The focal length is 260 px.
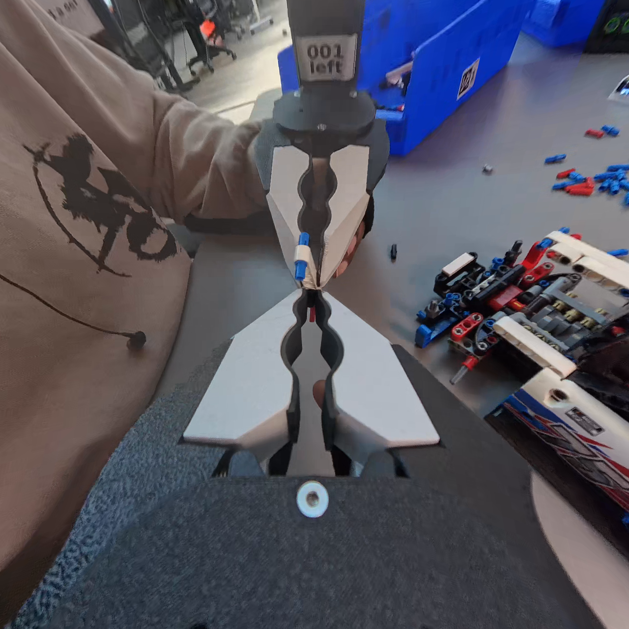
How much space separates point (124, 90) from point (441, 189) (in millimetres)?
357

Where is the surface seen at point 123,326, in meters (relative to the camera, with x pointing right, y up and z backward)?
(-0.167, -0.010, -0.232)

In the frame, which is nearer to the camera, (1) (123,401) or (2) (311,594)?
(2) (311,594)

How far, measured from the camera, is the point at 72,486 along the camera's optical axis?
0.19 m

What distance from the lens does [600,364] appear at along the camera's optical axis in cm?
12.3

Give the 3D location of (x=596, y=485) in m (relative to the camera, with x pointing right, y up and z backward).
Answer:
(0.143, -0.087, -0.134)

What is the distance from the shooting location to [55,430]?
0.600 ft

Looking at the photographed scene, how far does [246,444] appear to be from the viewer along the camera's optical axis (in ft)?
0.21

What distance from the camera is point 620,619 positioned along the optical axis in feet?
0.38

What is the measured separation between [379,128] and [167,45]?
540.9 centimetres

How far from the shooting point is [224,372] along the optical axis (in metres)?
0.08

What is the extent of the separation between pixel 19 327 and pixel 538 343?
31.3 centimetres

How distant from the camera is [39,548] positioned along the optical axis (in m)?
0.18

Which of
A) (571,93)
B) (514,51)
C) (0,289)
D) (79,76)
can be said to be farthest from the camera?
(514,51)

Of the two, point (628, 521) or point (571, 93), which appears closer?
point (628, 521)

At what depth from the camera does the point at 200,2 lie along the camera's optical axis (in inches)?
122.29

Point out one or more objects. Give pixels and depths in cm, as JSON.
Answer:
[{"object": "blue bin", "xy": [442, 68], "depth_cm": 28.7}, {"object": "beam", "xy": [301, 253], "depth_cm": 12.9}]

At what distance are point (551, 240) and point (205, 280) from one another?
308 millimetres
